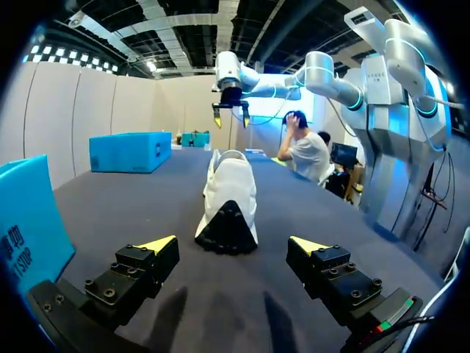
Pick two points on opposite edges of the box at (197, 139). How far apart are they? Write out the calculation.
Actual span ≈ 34.6 cm
Edge pixels: (181, 139), (209, 139)
Span in the image = 209 - 181 = 28 px
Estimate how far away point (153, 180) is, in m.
0.437
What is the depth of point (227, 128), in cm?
242.2
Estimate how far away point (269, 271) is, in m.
0.168
